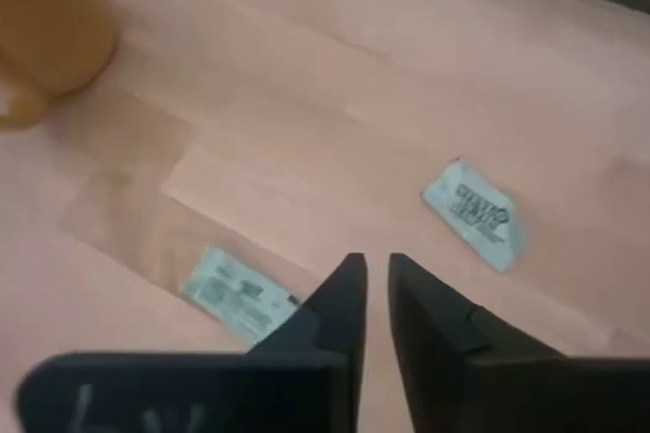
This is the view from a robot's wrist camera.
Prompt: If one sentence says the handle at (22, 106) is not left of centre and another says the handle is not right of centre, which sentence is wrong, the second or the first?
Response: The first.

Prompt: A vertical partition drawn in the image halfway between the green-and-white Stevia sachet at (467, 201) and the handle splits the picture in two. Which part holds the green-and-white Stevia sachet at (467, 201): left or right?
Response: Right.

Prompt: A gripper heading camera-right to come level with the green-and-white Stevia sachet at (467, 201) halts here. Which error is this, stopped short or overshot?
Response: Stopped short.

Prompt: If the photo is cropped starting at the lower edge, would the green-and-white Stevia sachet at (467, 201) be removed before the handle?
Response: Yes.

